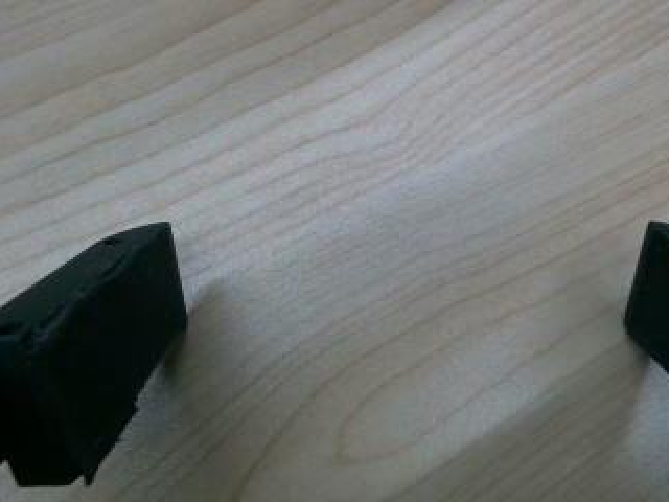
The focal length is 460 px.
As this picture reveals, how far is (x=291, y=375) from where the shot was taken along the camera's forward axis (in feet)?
0.311

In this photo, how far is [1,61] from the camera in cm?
13.0

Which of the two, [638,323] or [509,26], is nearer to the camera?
[638,323]

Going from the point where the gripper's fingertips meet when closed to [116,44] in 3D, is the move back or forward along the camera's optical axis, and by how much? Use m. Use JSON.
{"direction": "forward", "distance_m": 0.020}

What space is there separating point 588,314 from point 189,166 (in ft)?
0.324

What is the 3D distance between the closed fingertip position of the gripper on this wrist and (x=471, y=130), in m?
0.036

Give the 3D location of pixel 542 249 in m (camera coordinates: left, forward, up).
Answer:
(-0.047, 0.099, 0.000)

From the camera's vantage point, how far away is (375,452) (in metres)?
0.087

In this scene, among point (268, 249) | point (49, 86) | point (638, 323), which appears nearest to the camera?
point (638, 323)

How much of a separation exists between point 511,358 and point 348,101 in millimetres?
75

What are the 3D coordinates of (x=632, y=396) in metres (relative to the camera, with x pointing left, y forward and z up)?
(-0.060, 0.086, -0.029)

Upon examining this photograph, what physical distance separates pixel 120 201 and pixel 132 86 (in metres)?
0.034

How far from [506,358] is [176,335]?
6.9cm

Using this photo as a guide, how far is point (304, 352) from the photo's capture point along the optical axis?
9.6cm

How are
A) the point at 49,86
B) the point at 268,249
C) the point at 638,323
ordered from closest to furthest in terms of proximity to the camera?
the point at 638,323
the point at 268,249
the point at 49,86

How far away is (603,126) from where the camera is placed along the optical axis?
110 millimetres

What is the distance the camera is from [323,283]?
10.1 centimetres

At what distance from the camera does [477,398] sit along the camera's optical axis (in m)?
0.089

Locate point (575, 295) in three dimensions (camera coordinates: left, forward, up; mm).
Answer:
(-53, 94, -10)

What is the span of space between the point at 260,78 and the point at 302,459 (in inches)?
3.69

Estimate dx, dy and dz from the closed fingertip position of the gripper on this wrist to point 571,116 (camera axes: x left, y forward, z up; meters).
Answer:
(-0.041, 0.002, 0.037)

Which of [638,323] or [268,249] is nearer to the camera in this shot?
[638,323]

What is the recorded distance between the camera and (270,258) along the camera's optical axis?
0.342ft

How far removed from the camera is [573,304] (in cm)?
9.4

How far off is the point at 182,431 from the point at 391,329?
46mm

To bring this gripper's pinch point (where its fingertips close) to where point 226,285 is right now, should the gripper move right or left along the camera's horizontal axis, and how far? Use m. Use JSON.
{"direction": "left", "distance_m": 0.043}

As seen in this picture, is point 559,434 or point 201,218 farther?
point 201,218
